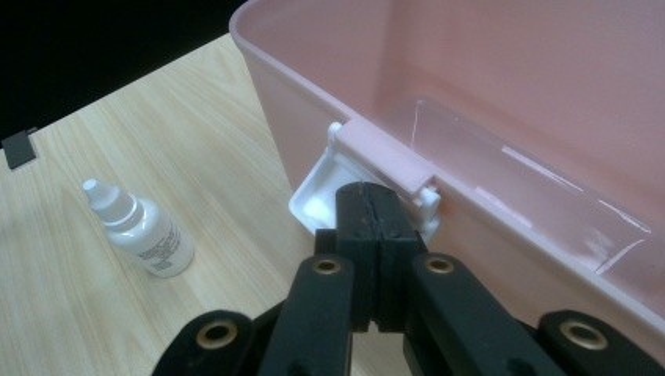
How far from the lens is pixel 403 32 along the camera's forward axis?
0.250 metres

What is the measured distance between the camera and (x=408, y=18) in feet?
0.796

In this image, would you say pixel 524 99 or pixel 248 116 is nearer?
pixel 524 99

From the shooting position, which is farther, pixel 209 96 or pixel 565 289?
pixel 209 96

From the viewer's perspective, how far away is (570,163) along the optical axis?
23.5cm

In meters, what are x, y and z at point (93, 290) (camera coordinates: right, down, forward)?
(-0.157, 0.067, 0.223)

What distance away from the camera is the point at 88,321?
21.1 cm

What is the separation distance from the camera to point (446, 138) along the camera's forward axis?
0.268 metres

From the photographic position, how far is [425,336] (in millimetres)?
65

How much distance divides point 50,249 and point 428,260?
28.2 cm

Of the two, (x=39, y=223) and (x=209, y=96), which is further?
(x=209, y=96)

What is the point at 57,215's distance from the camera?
0.259 meters

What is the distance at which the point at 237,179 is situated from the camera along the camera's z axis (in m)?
0.265

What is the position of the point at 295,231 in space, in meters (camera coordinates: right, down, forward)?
(-0.025, 0.030, 0.235)

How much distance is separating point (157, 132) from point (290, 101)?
0.739 feet

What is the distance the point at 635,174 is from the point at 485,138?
0.305ft

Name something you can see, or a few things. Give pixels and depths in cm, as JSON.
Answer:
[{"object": "white latch", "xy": [317, 202], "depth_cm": 10.6}, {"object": "box", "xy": [502, 101], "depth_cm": 25.4}, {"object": "small white dropper bottle", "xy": [141, 229], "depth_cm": 18.6}]

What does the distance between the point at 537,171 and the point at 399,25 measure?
14.4 centimetres
